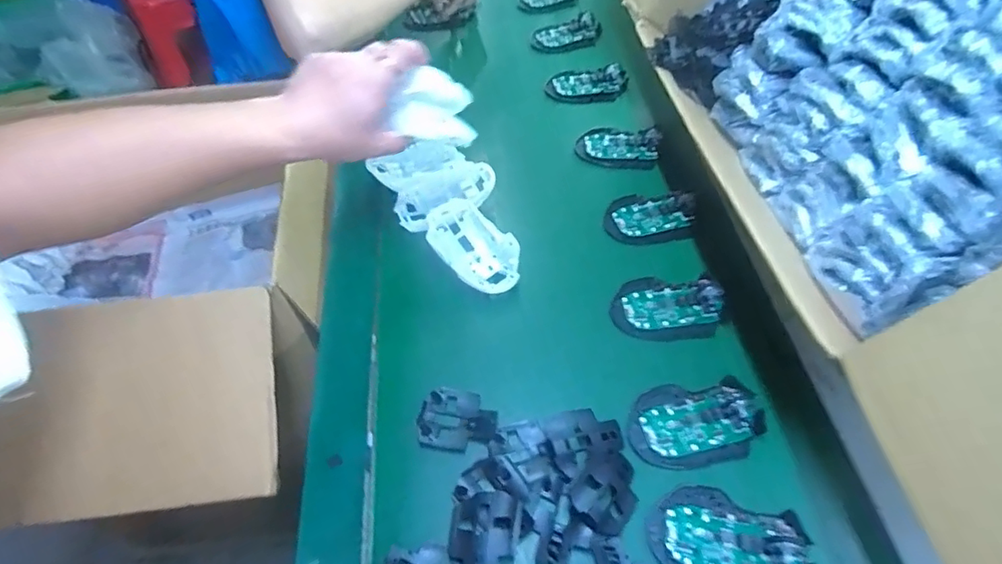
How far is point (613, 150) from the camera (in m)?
0.676
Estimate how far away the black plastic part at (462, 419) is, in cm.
46.7
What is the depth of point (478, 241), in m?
0.551
